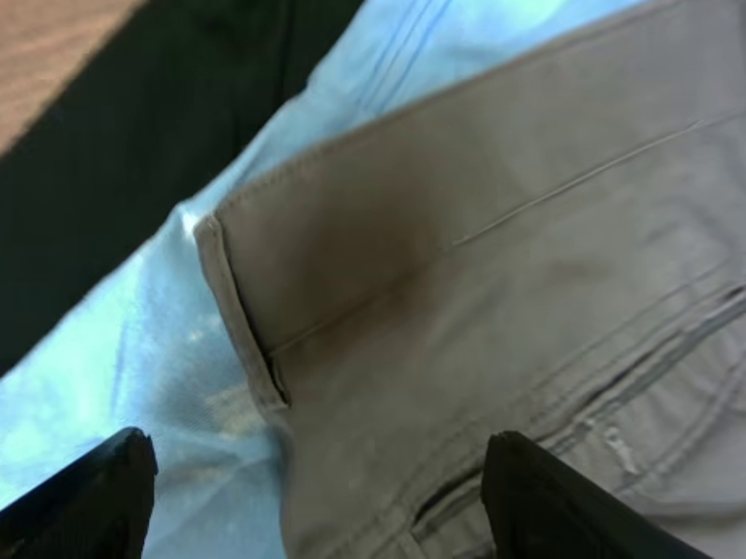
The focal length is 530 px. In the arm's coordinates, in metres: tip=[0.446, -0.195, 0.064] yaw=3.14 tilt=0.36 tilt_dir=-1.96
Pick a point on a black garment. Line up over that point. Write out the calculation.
Black garment: at (216, 51)
Spot straight below the gripper: (298, 394)
Gap right in the picture ≈ -0.020 m
Gap up in the picture ≈ 0.089 m
Picture right, in the arm's axes = (cos(yaw), sin(yaw)) = (cos(3.14), sin(3.14)) = (-1.000, 0.002)
Picture up, in the arm's axes = (-sin(yaw), cos(yaw)) = (-0.002, -1.000)
Move = gap right · picture right + gap up · picture up = -0.020 · (-1.000, 0.002) + 0.089 · (-0.002, -1.000) = (0.020, -0.089) m
New position = tip + move = (0.446, -0.195) + (0.020, -0.089) = (0.466, -0.284) m
Length of the move = √(0.020² + (-0.089)²) = 0.091 m
Lined up before the move (within 0.02 m)? 0.091 ≥ 0.02, so no
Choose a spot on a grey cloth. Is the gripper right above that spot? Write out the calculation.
Grey cloth: at (537, 264)
Spot straight below the gripper: (298, 394)
Gap right in the picture ≈ 0.066 m
Gap up in the picture ≈ 0.030 m
Picture right, in the arm's axes = (cos(yaw), sin(yaw)) = (cos(3.14), sin(3.14)) = (-1.000, 0.002)
Picture up, in the arm's axes = (-sin(yaw), cos(yaw)) = (-0.002, -1.000)
Move = gap right · picture right + gap up · picture up = 0.066 · (-1.000, 0.002) + 0.030 · (-0.002, -1.000) = (-0.066, -0.030) m
New position = tip + move = (0.446, -0.195) + (-0.066, -0.030) = (0.380, -0.225) m
Length of the move = √((-0.066)² + (-0.030)²) = 0.072 m
Lined up (within 0.02 m)? 0.072 ≥ 0.02, so no
